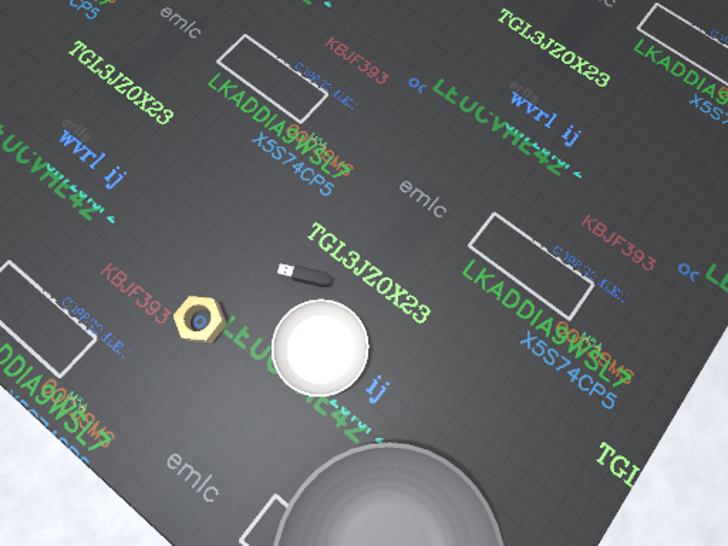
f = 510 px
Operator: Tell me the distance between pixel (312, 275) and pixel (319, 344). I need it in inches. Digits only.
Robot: 2.2
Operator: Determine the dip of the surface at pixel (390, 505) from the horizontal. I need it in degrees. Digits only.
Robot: 0
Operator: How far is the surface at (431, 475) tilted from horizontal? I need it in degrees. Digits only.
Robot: 47
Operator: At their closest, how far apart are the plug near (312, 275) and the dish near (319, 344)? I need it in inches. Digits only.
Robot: 0.6
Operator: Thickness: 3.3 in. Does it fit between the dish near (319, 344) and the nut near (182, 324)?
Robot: Nope.
